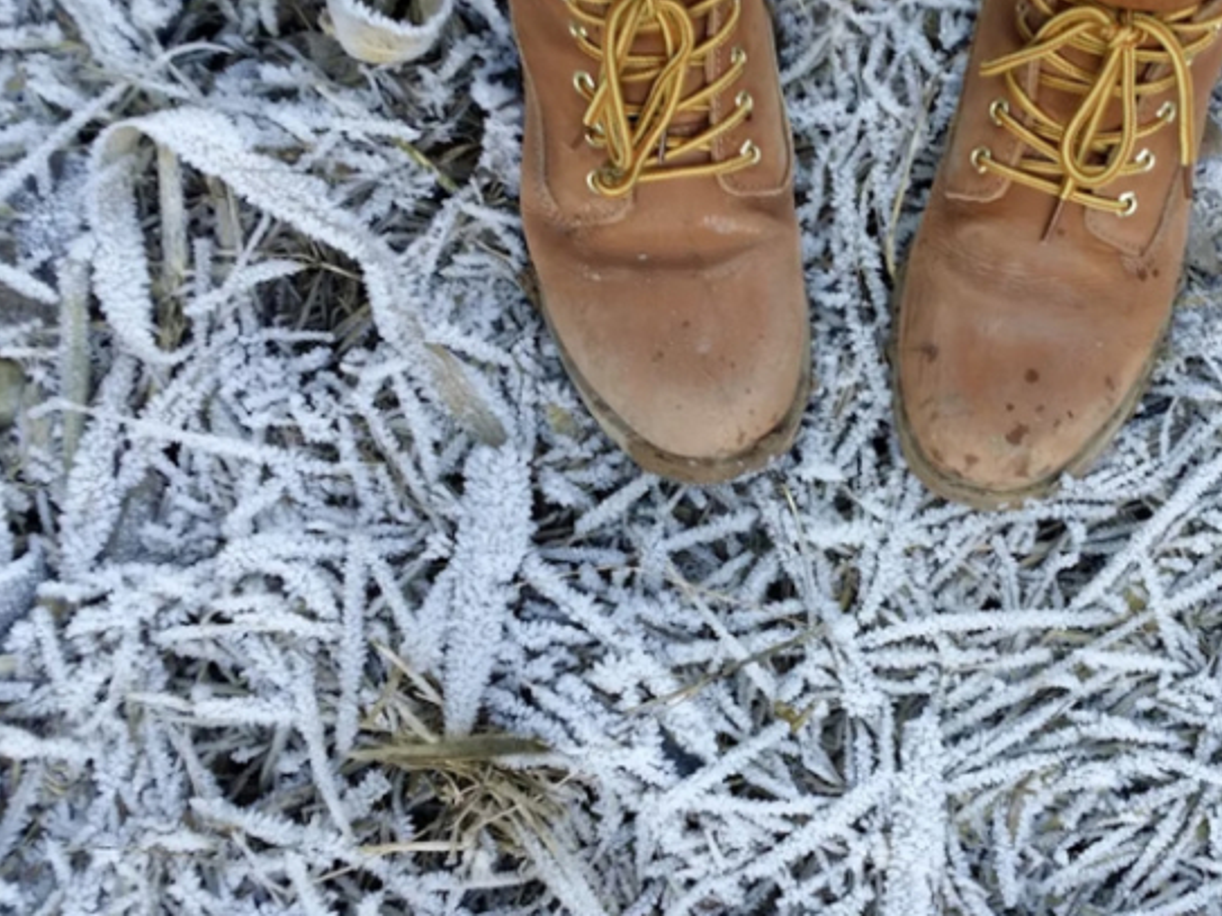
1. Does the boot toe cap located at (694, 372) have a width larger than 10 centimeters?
nope
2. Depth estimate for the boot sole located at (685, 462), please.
75.0 centimeters
